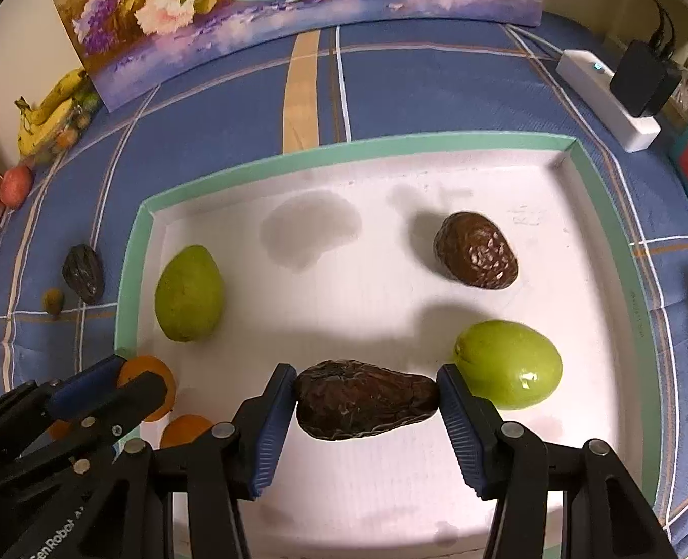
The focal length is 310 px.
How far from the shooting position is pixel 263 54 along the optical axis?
10.38 inches

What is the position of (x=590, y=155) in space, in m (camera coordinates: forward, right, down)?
(0.164, 0.182, -0.097)

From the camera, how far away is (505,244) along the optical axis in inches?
5.23

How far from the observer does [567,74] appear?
0.193m

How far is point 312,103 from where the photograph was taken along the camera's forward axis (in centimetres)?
21.1

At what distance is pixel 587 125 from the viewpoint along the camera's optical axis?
0.178 metres

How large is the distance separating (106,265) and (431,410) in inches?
10.35

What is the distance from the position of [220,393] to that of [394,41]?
33.2 cm

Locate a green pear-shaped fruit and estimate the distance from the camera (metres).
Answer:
(189, 293), 0.143 metres

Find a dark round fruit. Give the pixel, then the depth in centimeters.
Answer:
(475, 251), 13.3 centimeters

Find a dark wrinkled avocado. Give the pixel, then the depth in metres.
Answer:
(366, 399), 0.102 metres

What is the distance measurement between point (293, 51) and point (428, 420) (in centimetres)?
34.1

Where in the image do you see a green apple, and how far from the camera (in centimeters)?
[510, 363], 10.6 centimeters

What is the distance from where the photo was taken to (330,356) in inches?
6.08

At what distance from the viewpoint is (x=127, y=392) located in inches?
4.20

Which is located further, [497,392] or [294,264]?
[294,264]

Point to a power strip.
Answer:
[608,100]

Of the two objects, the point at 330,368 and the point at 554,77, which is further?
the point at 554,77

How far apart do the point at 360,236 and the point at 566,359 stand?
13.5 centimetres

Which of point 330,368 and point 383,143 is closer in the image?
point 330,368

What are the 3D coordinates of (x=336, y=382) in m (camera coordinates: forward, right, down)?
(0.104, -0.003, 0.036)

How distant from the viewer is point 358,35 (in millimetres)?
250
